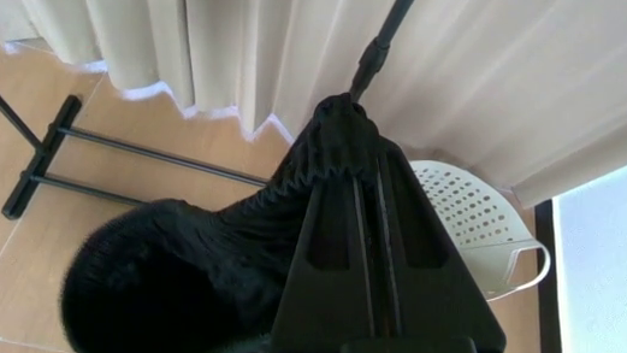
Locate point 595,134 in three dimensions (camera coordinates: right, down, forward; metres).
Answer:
(0.782, -0.116, 1.036)

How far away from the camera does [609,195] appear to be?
1.169 meters

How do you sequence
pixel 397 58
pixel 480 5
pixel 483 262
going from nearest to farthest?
pixel 480 5
pixel 397 58
pixel 483 262

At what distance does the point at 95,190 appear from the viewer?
3.860 ft

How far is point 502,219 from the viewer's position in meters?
1.114

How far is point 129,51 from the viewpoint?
115.2 cm

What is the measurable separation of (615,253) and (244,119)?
1.201 meters

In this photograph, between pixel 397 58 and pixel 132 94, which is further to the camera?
pixel 132 94

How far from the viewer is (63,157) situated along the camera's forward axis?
1.203m

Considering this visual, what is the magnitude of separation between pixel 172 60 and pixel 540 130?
105.6 cm

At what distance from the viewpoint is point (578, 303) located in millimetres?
1196

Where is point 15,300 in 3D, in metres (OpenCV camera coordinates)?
(-0.758, 0.315, 1.041)

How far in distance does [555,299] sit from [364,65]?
3.891 feet

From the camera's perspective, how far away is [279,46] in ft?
3.343

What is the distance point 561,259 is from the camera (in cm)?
130.0

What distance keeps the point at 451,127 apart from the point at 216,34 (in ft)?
2.277

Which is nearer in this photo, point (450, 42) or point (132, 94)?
point (450, 42)

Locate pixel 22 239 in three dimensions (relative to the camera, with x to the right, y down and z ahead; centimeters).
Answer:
(-78.2, 16.8, 109.7)

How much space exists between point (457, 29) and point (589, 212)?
84.8 centimetres

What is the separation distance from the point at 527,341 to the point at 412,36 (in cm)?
108.5

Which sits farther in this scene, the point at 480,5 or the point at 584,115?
the point at 584,115

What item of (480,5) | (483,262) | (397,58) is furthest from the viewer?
(483,262)

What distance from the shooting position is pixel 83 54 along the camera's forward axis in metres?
1.268
